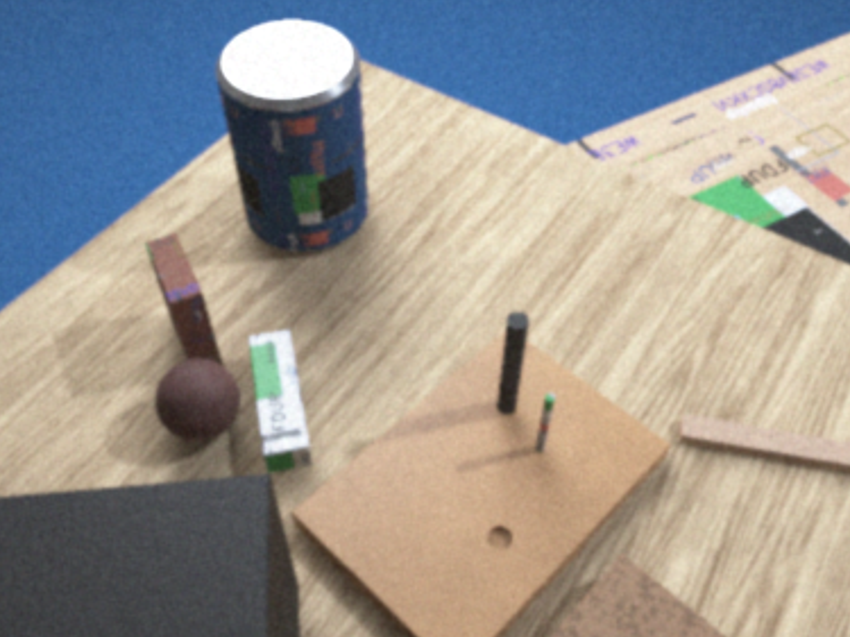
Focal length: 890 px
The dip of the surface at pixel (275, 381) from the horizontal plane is 0°.
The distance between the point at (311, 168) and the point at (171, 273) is 93 mm.
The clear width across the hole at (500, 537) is 11 mm.
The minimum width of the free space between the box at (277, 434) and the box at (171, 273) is 15 mm.
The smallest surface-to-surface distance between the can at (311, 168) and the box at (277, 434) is 67 mm.
